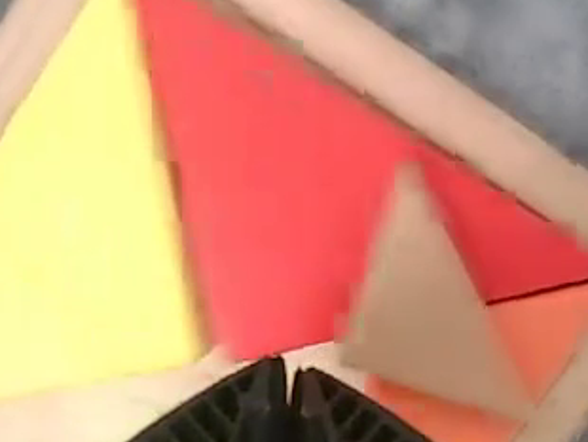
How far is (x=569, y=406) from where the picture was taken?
0.479 feet

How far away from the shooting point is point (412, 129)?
0.15 meters

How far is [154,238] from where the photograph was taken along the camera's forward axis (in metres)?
0.15

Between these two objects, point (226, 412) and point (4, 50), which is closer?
point (226, 412)

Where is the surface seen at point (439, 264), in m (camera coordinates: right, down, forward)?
(0.025, 0.007, 0.145)

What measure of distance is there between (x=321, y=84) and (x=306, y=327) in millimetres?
41

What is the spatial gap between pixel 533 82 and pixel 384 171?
0.108ft

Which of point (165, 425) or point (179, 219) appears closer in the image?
point (165, 425)

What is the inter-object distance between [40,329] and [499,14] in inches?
3.83

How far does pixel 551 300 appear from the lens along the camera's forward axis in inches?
5.70

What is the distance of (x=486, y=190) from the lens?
144 millimetres

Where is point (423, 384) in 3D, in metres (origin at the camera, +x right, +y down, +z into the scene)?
(0.022, 0.028, 0.147)

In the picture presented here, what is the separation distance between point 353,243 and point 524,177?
3.1 cm

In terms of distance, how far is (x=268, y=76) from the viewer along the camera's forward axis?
0.14 meters

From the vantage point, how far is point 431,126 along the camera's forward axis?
14.5 cm

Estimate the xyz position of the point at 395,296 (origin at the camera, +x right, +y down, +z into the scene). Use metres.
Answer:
(0.017, 0.013, 0.146)

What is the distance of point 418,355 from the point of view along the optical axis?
146mm

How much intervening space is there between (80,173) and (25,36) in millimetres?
25

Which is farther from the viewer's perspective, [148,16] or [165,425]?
[148,16]

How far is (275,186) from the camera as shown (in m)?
0.15

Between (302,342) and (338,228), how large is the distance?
21 mm
